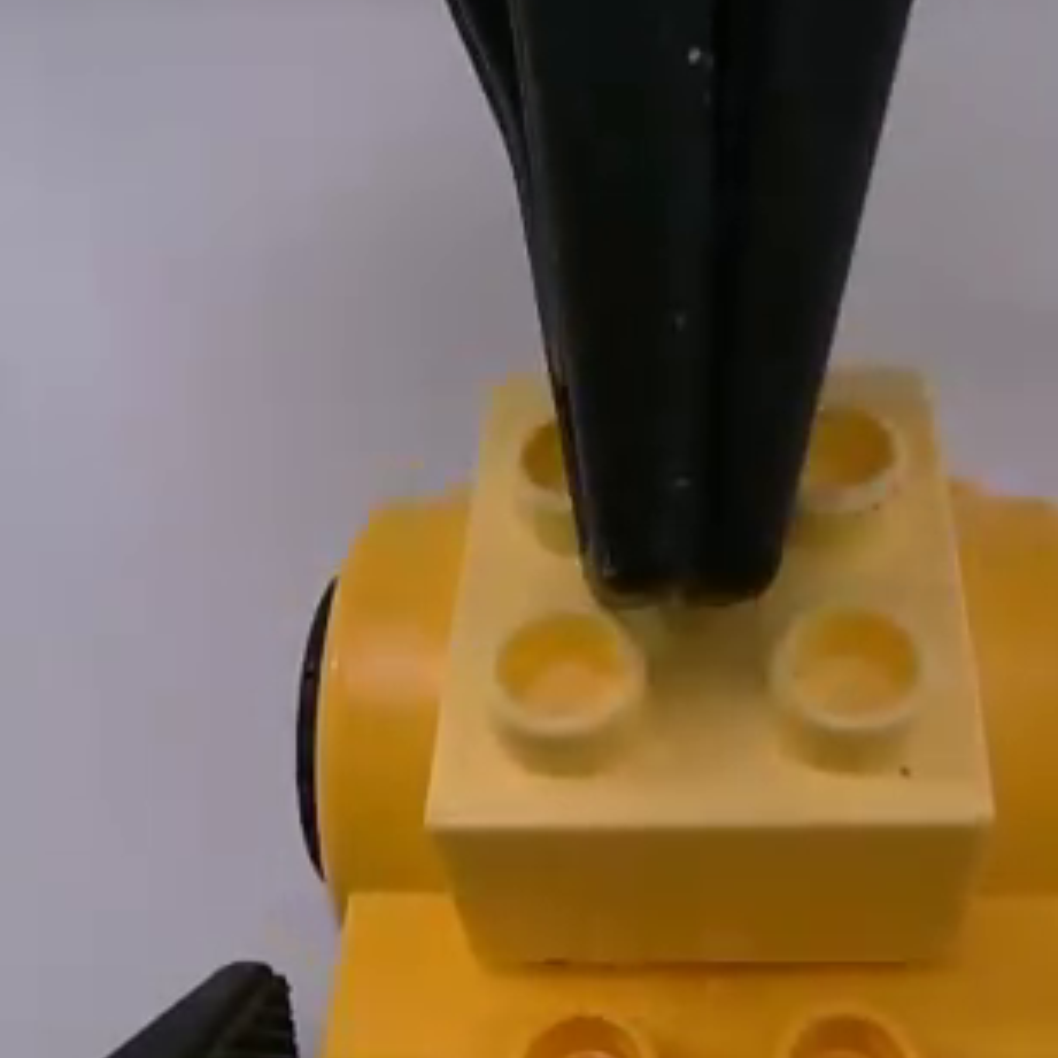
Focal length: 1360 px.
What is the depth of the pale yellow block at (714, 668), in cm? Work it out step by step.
Real span ≈ 3.0 cm
Edges: (450, 672), (974, 665)
Apparent span = √((974 - 450)² + (672 - 665)²) = 524 px
Depth = focal length × real span / apparent span = 1360 × 3.0 / 524 = 7.8 cm
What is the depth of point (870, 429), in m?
0.089
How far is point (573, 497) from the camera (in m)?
0.077
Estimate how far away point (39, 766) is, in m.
0.125
